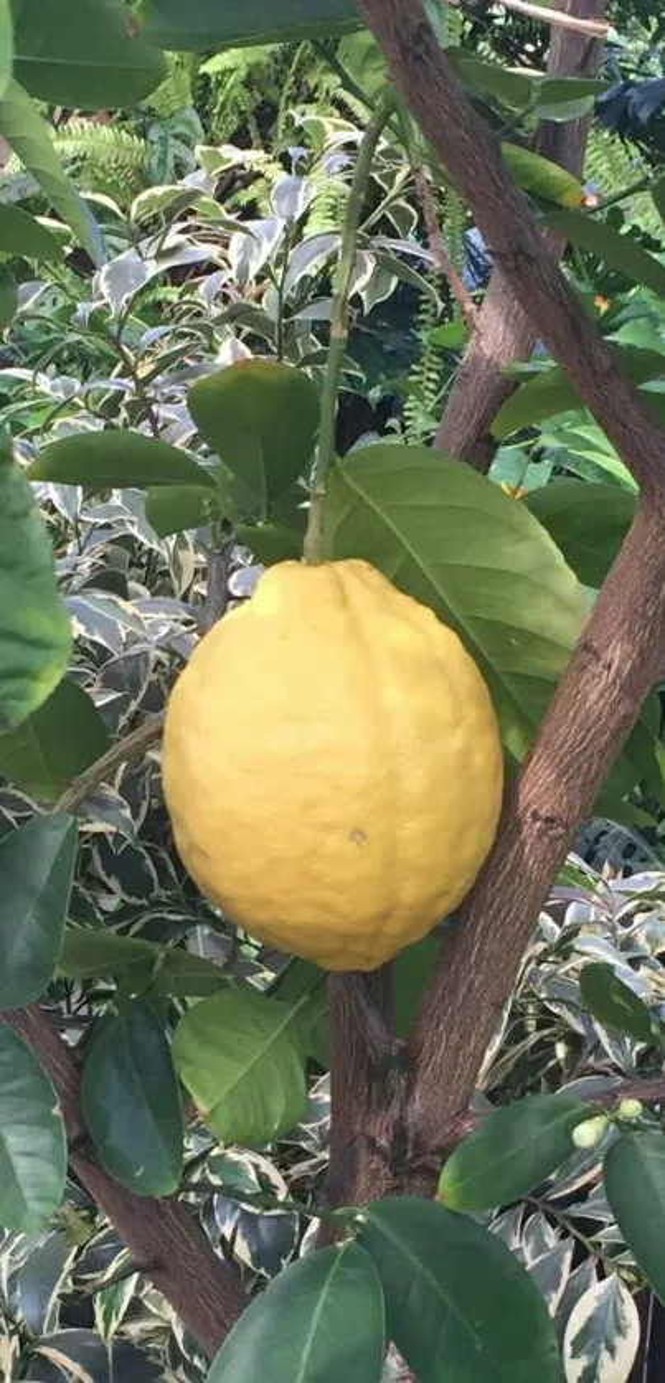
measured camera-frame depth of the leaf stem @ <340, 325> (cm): 54.9
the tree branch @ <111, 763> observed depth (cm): 58.0
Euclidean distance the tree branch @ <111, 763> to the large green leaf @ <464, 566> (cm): 12.3
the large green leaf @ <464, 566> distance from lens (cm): 58.4
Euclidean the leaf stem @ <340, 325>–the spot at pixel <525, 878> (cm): 17.1
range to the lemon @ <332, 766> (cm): 51.6
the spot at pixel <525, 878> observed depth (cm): 56.9
